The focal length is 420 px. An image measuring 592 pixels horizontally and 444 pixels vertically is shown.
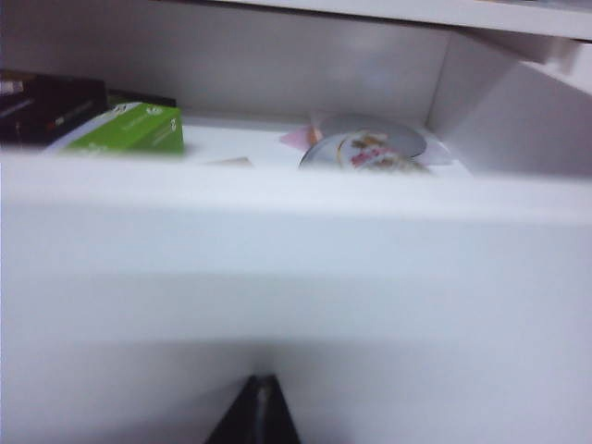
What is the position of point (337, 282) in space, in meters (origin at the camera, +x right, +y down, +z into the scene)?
(0.007, 0.013, 0.088)

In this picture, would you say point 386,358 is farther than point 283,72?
No

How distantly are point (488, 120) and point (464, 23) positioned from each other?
89 millimetres

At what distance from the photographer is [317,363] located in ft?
0.32

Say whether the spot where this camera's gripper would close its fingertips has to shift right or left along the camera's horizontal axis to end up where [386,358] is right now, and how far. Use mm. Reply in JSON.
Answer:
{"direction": "right", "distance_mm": 29}

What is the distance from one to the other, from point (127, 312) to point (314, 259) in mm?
41

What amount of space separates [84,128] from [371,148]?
231 millimetres

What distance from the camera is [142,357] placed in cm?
9.4

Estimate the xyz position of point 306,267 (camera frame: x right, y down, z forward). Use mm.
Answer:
(1, 9, 86)

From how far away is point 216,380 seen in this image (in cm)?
9.8

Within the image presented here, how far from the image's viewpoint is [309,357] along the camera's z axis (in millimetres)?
97

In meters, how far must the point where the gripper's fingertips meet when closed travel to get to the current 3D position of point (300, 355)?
0.01

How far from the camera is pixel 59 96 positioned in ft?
1.05

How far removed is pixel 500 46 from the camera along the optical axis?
0.38 m

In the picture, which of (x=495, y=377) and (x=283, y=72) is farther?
(x=283, y=72)

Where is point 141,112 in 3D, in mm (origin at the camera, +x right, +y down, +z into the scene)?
(-132, -90, 341)

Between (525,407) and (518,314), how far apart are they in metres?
0.03

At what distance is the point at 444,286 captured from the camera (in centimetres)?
9.1

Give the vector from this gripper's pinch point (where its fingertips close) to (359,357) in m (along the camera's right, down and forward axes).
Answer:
(0.022, -0.006, 0.004)

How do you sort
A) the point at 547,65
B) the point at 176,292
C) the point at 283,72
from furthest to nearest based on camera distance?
1. the point at 283,72
2. the point at 547,65
3. the point at 176,292

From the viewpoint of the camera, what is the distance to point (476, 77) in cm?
38.5

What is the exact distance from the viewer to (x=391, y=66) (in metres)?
0.44

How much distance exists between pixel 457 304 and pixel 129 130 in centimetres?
28.8

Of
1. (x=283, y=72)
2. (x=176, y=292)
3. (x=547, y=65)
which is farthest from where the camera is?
(x=283, y=72)

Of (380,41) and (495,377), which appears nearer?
(495,377)

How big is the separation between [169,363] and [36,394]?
3.3 centimetres
